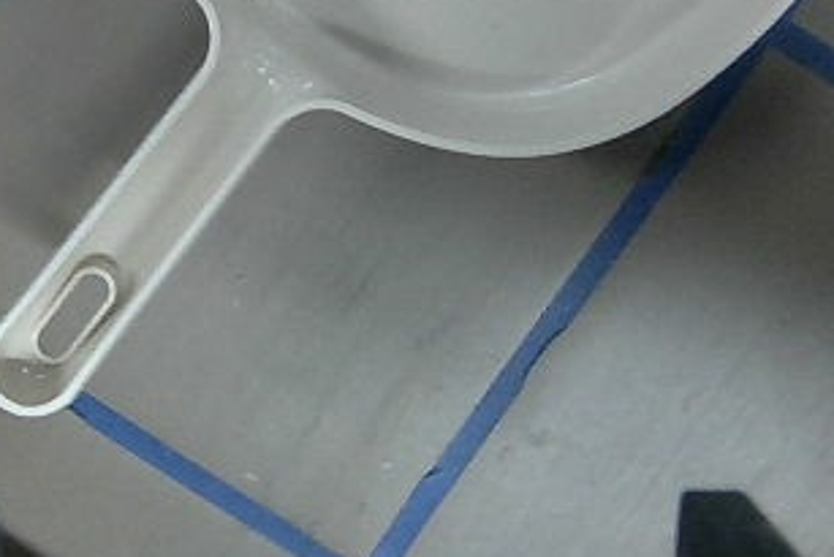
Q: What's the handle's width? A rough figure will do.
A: around 30mm
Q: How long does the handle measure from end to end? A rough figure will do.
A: around 132mm
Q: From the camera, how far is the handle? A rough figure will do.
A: around 384mm
